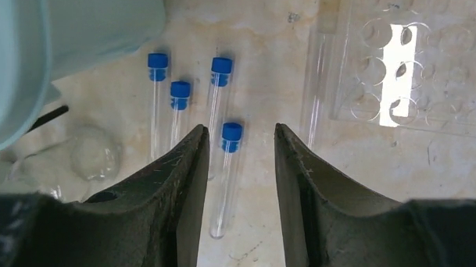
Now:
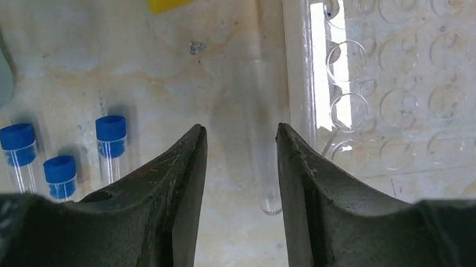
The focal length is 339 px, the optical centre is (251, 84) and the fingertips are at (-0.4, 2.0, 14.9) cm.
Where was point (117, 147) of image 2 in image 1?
[222, 81]
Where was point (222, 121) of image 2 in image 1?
[301, 76]
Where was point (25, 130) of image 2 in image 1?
[163, 57]
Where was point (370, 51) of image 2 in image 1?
[419, 39]
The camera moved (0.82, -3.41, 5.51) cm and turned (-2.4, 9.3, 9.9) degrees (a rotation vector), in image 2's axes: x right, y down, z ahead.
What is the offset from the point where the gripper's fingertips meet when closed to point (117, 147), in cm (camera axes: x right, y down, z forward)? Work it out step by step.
Same point in image 1: (222, 81)
Lens distortion: small
With the camera's turn undone = (222, 81) rotated by (2.4, -9.3, -9.9) degrees = (164, 77)
Disparity in y = 77 - 147 = -70 px
Pixels from centre = 77 - 84 = -7 px
Depth = (focal length * move down - pixels from centre * move ahead) / disparity = (339 * (-3.41) - (-7) * 5.51) / (-70) = (-1155.99 - (-38.57)) / (-70) = -1117.42 / (-70) = 16.0 cm
Right of the camera = (x - centre x) * depth / focal length = (117 - 251) * 16.0 / 339 = -6.3 cm
Down from the camera = (y - centre y) * depth / focal length = (147 - 84) * 16.0 / 339 = 3.0 cm
Offset = (right, down, depth) - fingertips = (-6.3, 3.0, 16.0) - (-0.4, 2.0, 14.9) = (-5.9, 1.0, 1.1) cm
Between the fingers? no
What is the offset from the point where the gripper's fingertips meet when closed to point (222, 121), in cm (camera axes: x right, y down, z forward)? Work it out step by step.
Same point in image 1: (301, 76)
Lens distortion: small
With the camera's turn undone = (301, 76) rotated by (2.4, -9.3, -9.9) degrees = (243, 58)
Disparity in y = 58 - 121 = -63 px
Pixels from centre = 58 - 84 = -26 px
Depth = (focal length * move down - pixels from centre * move ahead) / disparity = (339 * (-3.41) - (-26) * 5.51) / (-63) = (-1155.99 - (-143.26)) / (-63) = -1012.73 / (-63) = 16.1 cm
Right of the camera = (x - centre x) * depth / focal length = (222 - 251) * 16.1 / 339 = -1.4 cm
Down from the camera = (y - centre y) * depth / focal length = (121 - 84) * 16.1 / 339 = 1.8 cm
Offset = (right, down, depth) - fingertips = (-1.4, 1.8, 16.1) - (-0.4, 2.0, 14.9) = (-1.0, -0.2, 1.2) cm
Between the fingers? maybe
